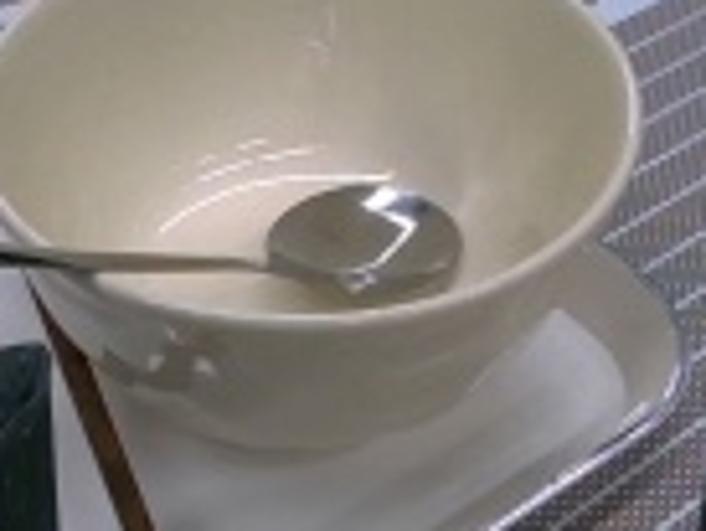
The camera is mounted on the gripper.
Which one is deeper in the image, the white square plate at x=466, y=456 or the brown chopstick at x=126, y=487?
Measured from the camera, the farther of the brown chopstick at x=126, y=487 and the white square plate at x=466, y=456 is the white square plate.
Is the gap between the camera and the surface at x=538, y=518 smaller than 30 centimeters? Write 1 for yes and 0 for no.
1
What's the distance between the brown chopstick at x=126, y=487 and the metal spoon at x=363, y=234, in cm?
The distance separating the brown chopstick at x=126, y=487 and the metal spoon at x=363, y=234 is roughly 8.3 centimeters.
